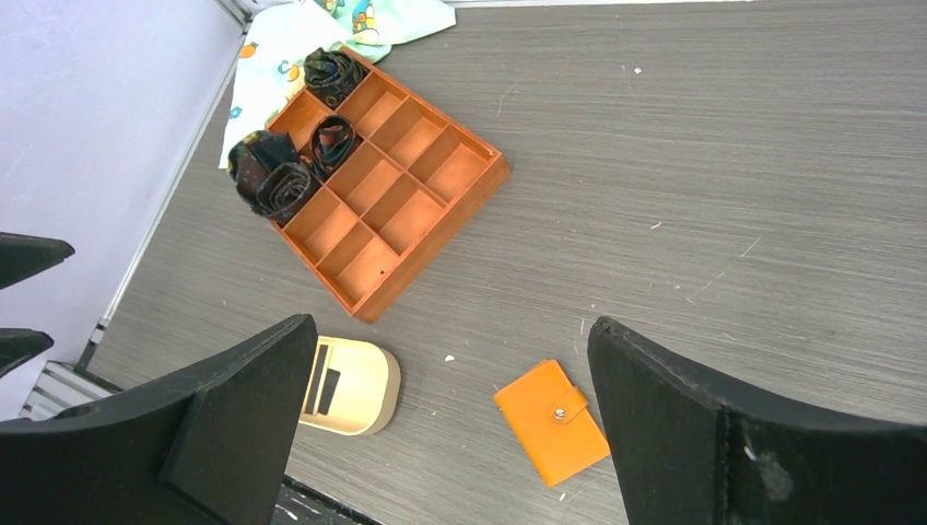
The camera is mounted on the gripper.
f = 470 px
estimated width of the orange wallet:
3 inches
